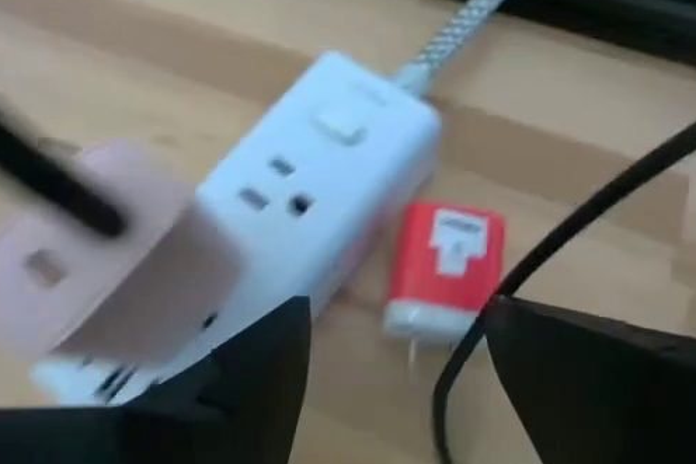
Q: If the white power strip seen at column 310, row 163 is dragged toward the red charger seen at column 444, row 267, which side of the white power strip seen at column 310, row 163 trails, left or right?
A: Left
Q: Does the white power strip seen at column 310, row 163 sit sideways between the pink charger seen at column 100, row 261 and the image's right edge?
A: Yes
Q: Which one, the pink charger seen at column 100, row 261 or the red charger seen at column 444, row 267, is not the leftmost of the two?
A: The red charger
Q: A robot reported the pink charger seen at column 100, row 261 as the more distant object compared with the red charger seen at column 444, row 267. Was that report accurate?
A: No
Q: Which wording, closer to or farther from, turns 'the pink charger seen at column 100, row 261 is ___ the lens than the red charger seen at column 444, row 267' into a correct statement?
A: Closer to
